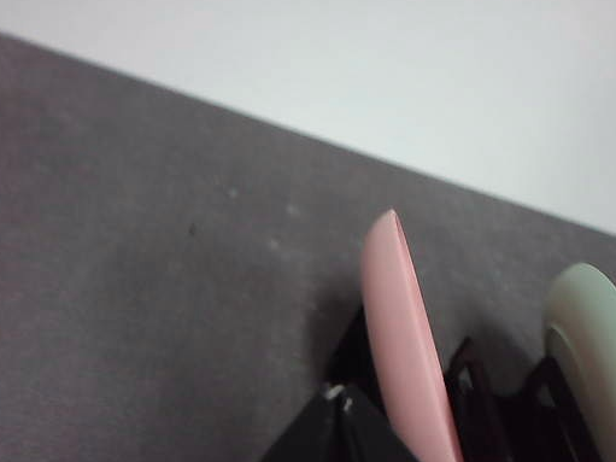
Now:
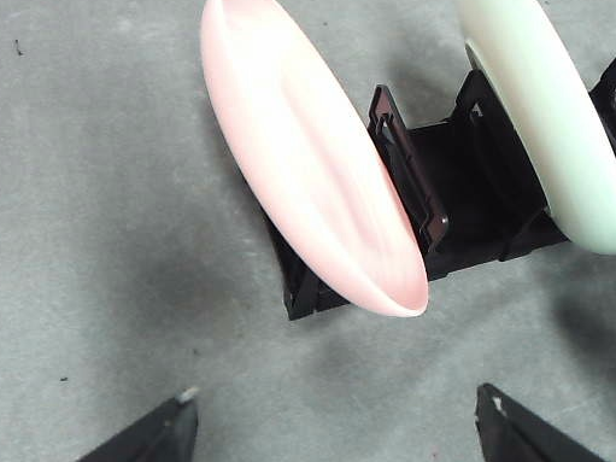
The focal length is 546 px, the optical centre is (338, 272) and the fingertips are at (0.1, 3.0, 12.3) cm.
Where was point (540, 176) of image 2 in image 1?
out of view
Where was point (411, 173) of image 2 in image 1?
[483, 414]
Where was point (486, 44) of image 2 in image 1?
[576, 334]
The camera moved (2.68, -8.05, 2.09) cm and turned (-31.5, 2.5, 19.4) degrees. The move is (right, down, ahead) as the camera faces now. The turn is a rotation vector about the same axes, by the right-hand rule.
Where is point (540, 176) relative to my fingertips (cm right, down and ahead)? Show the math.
Match in image 1: out of view, so can't triangulate
Estimated depth: about 29.6 cm
Right of the camera = (x - centre x) * depth / focal length = (540 - 338) * 29.6 / 546 = 11.0 cm
Down from the camera = (y - centre y) * depth / focal length = (176 - 272) * 29.6 / 546 = -5.2 cm
Offset = (right, down, depth) - fingertips = (11.0, -5.2, 29.6) - (0.1, 3.0, 12.3) = (10.9, -8.2, 17.3) cm
Would the fingertips close on that exact spot? no
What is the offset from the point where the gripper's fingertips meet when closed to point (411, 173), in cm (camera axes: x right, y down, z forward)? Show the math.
Match in image 1: (483, 414)
Lens distortion: small
Without the rotation = (483, 414) rotated by (31.5, -2.5, -19.4) degrees = (449, 57)
Parallax in y = 57 - 173 = -116 px
Pixels from centre = 57 - 272 = -215 px
Depth = (focal length * move down - pixels from centre * move ahead) / parallax = (546 * (-8.05) - (-215) * 2.09) / (-116) = (-4395.3 - (-449.35)) / (-116) = -3945.95 / (-116) = 34.0 cm
Right of the camera = (x - centre x) * depth / focal length = (411 - 338) * 34.0 / 546 = 4.5 cm
Down from the camera = (y - centre y) * depth / focal length = (173 - 272) * 34.0 / 546 = -6.2 cm
Offset = (right, down, depth) - fingertips = (4.5, -6.2, 34.0) - (0.1, 3.0, 12.3) = (4.4, -9.2, 21.7) cm
Would the fingertips close on that exact spot? no
